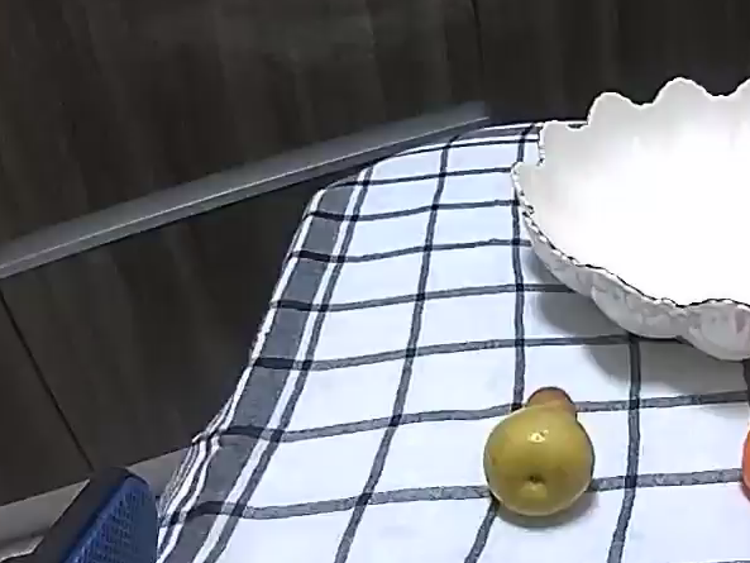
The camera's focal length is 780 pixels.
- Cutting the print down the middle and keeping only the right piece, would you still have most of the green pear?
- Yes.
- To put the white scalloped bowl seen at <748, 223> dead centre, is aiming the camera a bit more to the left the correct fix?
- No.
